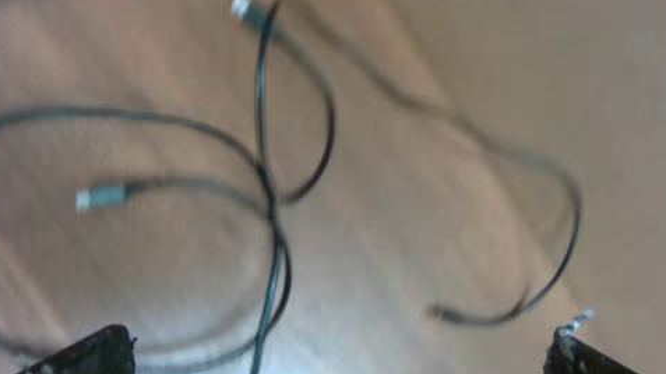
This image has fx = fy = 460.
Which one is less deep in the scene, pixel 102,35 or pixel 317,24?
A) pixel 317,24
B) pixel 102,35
B)
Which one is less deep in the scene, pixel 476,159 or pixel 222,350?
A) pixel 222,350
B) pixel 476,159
A)
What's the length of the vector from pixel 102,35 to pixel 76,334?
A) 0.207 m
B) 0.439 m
A)
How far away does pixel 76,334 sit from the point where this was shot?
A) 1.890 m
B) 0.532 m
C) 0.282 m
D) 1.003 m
C)
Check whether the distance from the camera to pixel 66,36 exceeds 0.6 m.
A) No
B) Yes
A)
